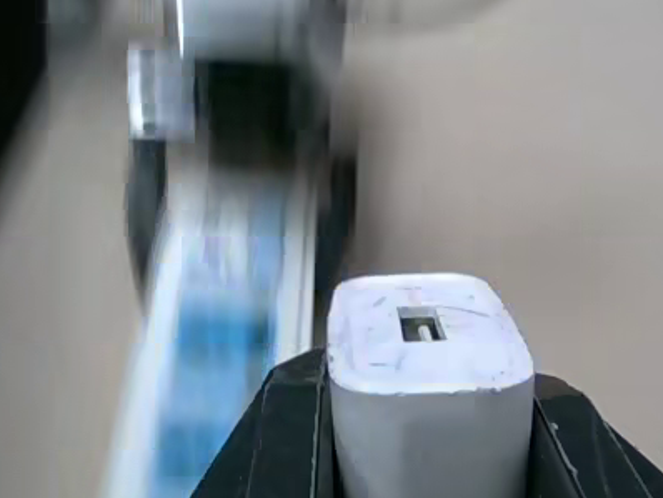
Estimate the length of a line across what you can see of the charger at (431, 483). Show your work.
True span ≈ 2.0 cm
Endpoints: (342, 485), (523, 482)
Span in the image = √((523 − 342)² + (485 − 482)²) = 181 px
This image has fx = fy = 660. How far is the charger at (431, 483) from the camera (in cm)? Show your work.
Distance from the camera = focal length × true span / span in the image = 660 × 2.0 / 181 = 7.3 cm
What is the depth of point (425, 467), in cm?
6.8
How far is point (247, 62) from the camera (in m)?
0.21
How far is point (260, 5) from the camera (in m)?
0.19
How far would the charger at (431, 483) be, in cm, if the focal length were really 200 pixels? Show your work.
Distance from the camera = focal length × true span / span in the image = 200 × 2.0 / 181 = 2.2 cm
